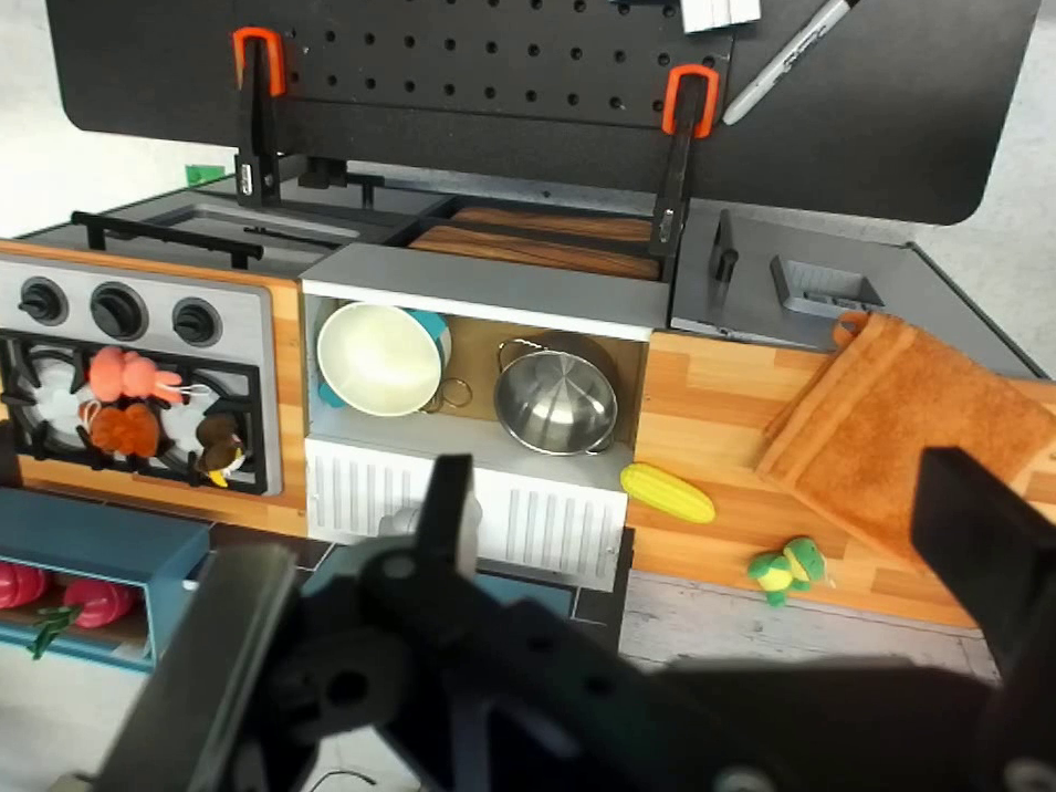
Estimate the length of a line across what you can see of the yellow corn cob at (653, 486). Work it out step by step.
Real span ≈ 9.2 cm
Opposite edges: (621, 471), (714, 515)
Span in the image = √((714 − 621)² + (515 − 471)²) = 103 px
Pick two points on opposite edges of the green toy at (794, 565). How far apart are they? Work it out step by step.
Real span ≈ 6.3 cm
Opposite edges: (759, 586), (819, 551)
Span in the image = √((819 − 759)² + (586 − 551)²) = 69 px
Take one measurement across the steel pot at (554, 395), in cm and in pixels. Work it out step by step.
Real span ≈ 11.8 cm
Opposite edges: (494, 393), (615, 393)
Span in the image = 615 − 494 = 121 px
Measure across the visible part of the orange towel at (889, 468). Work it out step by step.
Real span ≈ 17.6 cm
Opposite edges: (850, 532), (962, 354)
Span in the image = √((962 − 850)² + (532 − 354)²) = 210 px
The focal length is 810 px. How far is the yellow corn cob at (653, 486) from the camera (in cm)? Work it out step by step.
Distance = focal length × real span ÷ span in the image = 810 × 9.2 ÷ 103 = 72.3 cm
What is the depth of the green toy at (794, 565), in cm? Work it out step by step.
Distance = focal length × real span ÷ span in the image = 810 × 6.3 ÷ 69 = 74.0 cm
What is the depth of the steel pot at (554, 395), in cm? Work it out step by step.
Distance = focal length × real span ÷ span in the image = 810 × 11.8 ÷ 121 = 79.0 cm
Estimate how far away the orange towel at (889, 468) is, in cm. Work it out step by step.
Distance = focal length × real span ÷ span in the image = 810 × 17.6 ÷ 210 = 67.9 cm
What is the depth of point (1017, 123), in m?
1.10
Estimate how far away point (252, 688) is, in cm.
8.7
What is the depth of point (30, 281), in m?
0.77
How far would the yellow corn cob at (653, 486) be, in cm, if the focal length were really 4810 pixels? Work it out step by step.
Distance = focal length × real span ÷ span in the image = 4810 × 9.2 ÷ 103 = 429.6 cm
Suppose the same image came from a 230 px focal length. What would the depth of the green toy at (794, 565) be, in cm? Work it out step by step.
Distance = focal length × real span ÷ span in the image = 230 × 6.3 ÷ 69 = 21.0 cm
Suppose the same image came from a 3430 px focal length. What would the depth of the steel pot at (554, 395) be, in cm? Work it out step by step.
Distance = focal length × real span ÷ span in the image = 3430 × 11.8 ÷ 121 = 334.5 cm
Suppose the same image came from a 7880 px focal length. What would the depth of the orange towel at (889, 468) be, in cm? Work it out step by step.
Distance = focal length × real span ÷ span in the image = 7880 × 17.6 ÷ 210 = 660.4 cm
